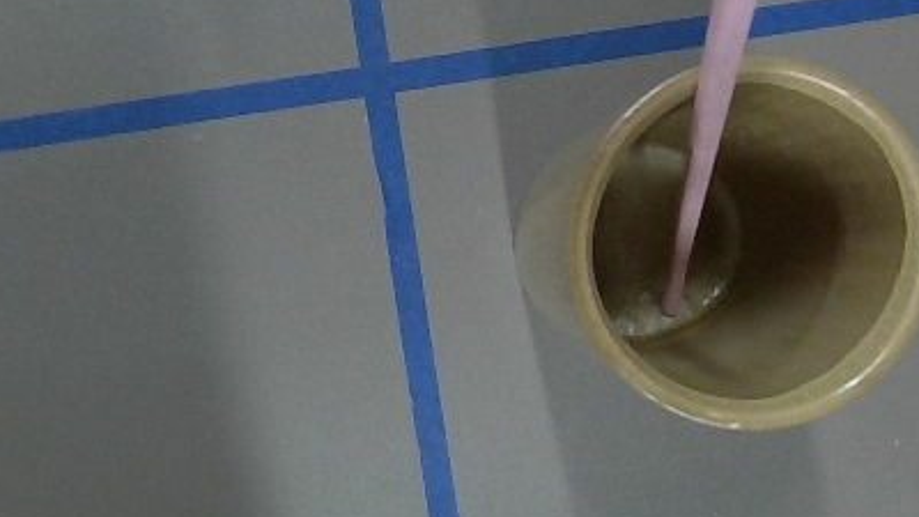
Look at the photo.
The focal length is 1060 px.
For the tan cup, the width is 0.081 m.
